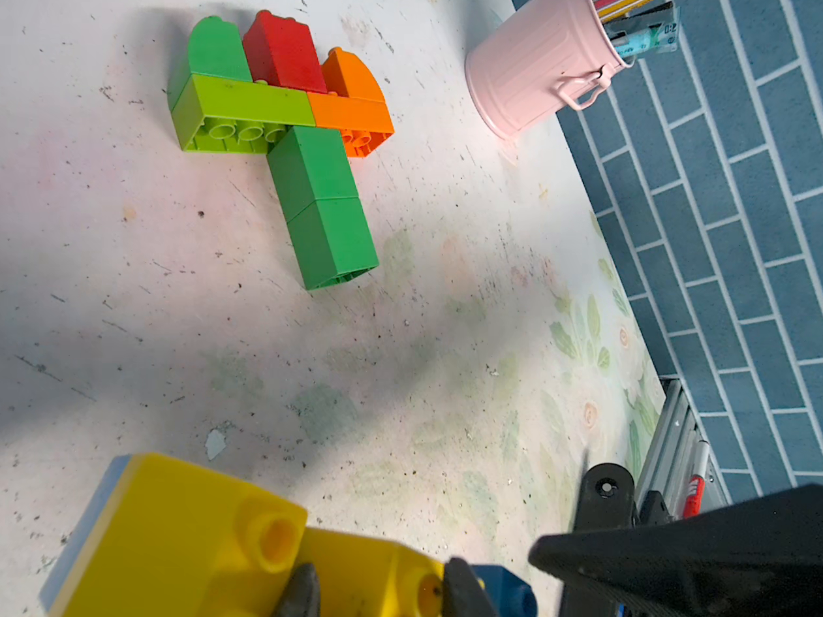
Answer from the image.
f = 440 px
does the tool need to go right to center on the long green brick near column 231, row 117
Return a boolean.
false
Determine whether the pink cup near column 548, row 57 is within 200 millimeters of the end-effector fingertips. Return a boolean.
false
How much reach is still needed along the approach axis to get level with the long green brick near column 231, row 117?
around 16 centimeters
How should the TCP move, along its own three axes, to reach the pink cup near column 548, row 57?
14 centimeters right, then 11 centimeters up, then 36 centimeters forward
